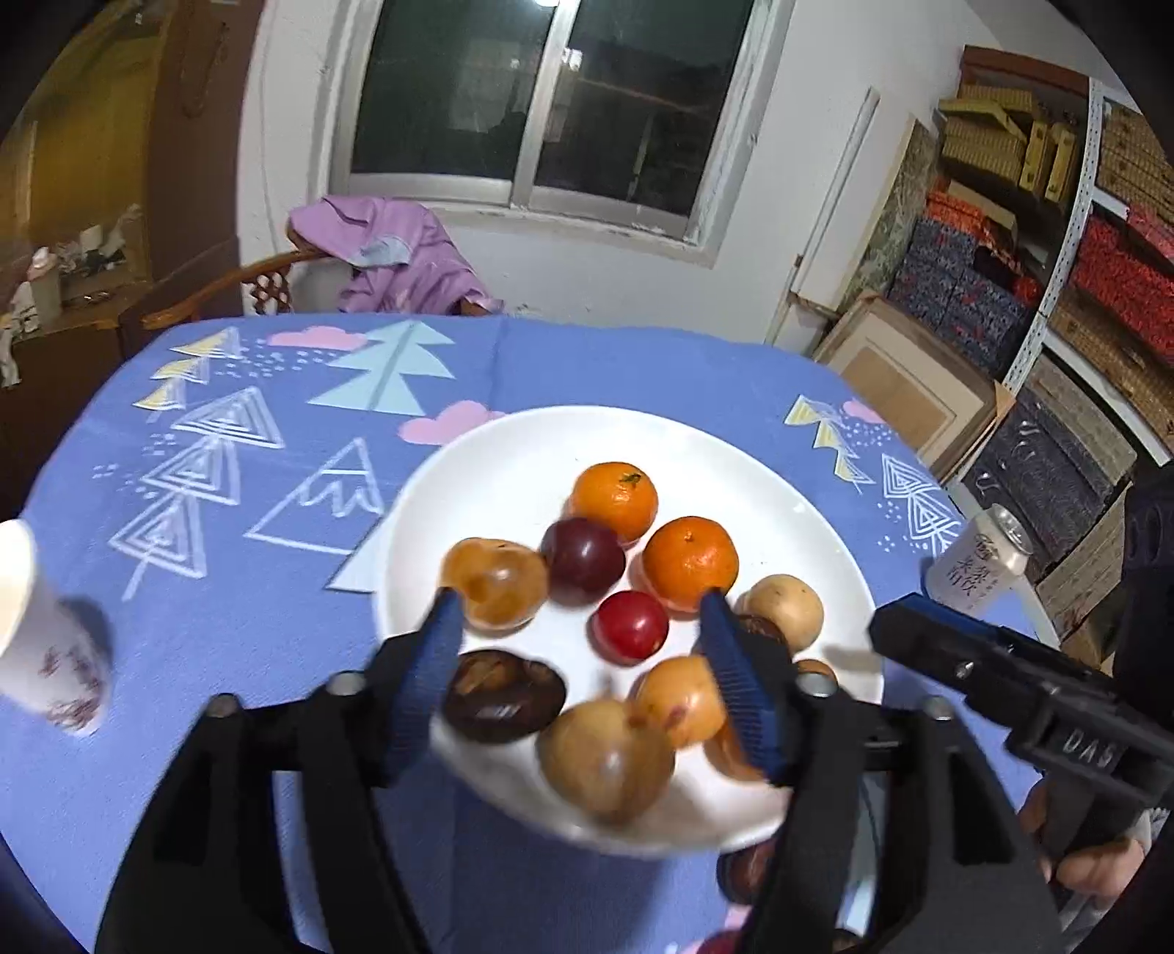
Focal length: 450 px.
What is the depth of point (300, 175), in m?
0.80
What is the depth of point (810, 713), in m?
0.07
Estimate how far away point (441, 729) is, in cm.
12.7
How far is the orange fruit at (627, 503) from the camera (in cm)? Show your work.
True span ≈ 4.4 cm
Endpoints: (579, 476), (654, 519)
Span in the image = √((654 - 579)² + (519 - 476)²) = 86 px
Depth = focal length · true span / span in the image = 450 · 4.4 / 86 = 23.0 cm
